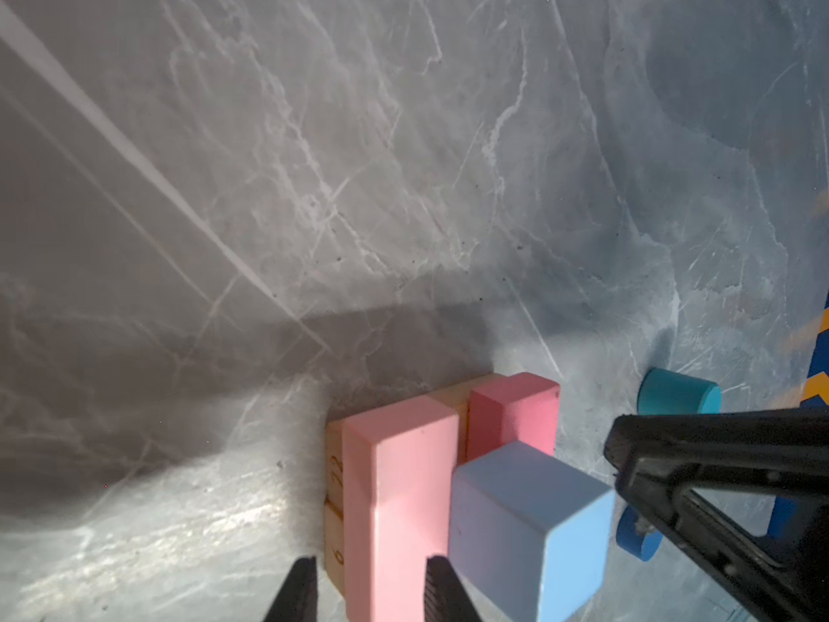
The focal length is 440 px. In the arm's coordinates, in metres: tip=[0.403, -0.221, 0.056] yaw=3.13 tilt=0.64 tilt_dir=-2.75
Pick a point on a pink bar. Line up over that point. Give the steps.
Pink bar: pixel (398, 440)
Where the gripper would land: (287, 491)
Offset right in the image ~ 0.018 m
Offset up in the image ~ 0.022 m
Image right, in the arm's axes = (cos(yaw), sin(yaw)) = (cos(3.13), sin(3.13)) = (-1.000, 0.012)
Image up, in the arm's axes = (-sin(yaw), cos(yaw)) = (-0.012, -1.000)
Move = offset right * image right + offset up * image up = 0.018 * (-1.000, 0.012) + 0.022 * (-0.012, -1.000) = (-0.018, -0.022) m
Target = tip + move = (0.403, -0.221) + (-0.018, -0.022) = (0.385, -0.243) m
Length of the move = sqrt((-0.018)**2 + (-0.022)**2) = 0.028 m
Lined up to begin with (within 0.02 m)? 0.028 >= 0.02, so no
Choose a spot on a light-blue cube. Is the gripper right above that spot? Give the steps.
Light-blue cube: pixel (532, 512)
Where the gripper would land: (287, 491)
Offset right in the image ~ 0.038 m
Offset up in the image ~ 0.008 m (measured in the arm's xy plane; from this camera angle, the point appears below the landing spot)
Image right, in the arm's axes = (cos(yaw), sin(yaw)) = (cos(3.13), sin(3.13)) = (-1.000, 0.012)
Image up, in the arm's axes = (-sin(yaw), cos(yaw)) = (-0.012, -1.000)
Move = offset right * image right + offset up * image up = 0.038 * (-1.000, 0.012) + 0.008 * (-0.012, -1.000) = (-0.038, -0.008) m
Target = tip + move = (0.403, -0.221) + (-0.038, -0.008) = (0.365, -0.229) m
Length of the move = sqrt((-0.038)**2 + (-0.008)**2) = 0.039 m
Lined up (within 0.02 m)? 0.039 >= 0.02, so no
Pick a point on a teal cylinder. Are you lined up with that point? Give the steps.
Teal cylinder: pixel (670, 394)
Where the gripper would land: (287, 491)
Offset right in the image ~ 0.216 m
Offset up in the image ~ -0.013 m (measured in the arm's xy plane; from this camera angle, the point appears above the landing spot)
Image right, in the arm's axes = (cos(yaw), sin(yaw)) = (cos(3.13), sin(3.13)) = (-1.000, 0.012)
Image up, in the arm's axes = (-sin(yaw), cos(yaw)) = (-0.012, -1.000)
Move = offset right * image right + offset up * image up = 0.216 * (-1.000, 0.012) + (-0.013) * (-0.012, -1.000) = (-0.216, 0.016) m
Target = tip + move = (0.403, -0.221) + (-0.216, 0.016) = (0.187, -0.205) m
Length of the move = sqrt((-0.216)**2 + 0.016**2) = 0.217 m
Lined up (within 0.02 m)? 0.217 >= 0.02, so no
